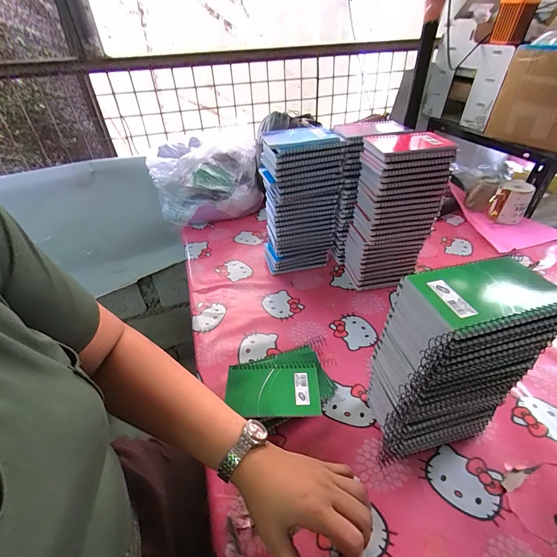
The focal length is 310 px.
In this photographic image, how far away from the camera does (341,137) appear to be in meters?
0.572

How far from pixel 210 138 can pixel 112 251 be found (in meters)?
0.484

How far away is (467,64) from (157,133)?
0.959m

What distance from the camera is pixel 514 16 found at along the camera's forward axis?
83.4cm

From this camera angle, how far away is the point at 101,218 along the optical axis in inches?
38.69

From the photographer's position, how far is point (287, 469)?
0.313 m

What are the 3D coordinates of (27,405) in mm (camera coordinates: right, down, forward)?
(-157, 80, 196)

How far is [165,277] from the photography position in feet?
3.791

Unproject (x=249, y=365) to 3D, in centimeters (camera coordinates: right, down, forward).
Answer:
(-4.4, 13.3, 47.9)

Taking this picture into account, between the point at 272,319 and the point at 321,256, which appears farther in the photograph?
the point at 321,256

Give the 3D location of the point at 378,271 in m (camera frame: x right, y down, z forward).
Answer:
(0.207, -0.015, 0.649)

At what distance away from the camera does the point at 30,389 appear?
0.203 meters

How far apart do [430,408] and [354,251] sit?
1.254 ft

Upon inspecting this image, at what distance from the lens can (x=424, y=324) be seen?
308 mm

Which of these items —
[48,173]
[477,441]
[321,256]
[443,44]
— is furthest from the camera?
[443,44]

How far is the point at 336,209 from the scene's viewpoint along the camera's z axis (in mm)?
667

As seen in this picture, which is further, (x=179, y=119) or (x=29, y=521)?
(x=179, y=119)

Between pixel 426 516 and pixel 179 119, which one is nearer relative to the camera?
pixel 426 516

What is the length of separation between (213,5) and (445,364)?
5.800ft

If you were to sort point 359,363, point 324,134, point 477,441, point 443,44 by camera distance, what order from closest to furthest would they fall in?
point 477,441 < point 359,363 < point 324,134 < point 443,44

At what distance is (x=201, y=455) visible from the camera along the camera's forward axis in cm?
32.3

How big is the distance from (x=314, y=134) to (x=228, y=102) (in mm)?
481

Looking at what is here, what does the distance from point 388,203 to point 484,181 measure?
529 mm
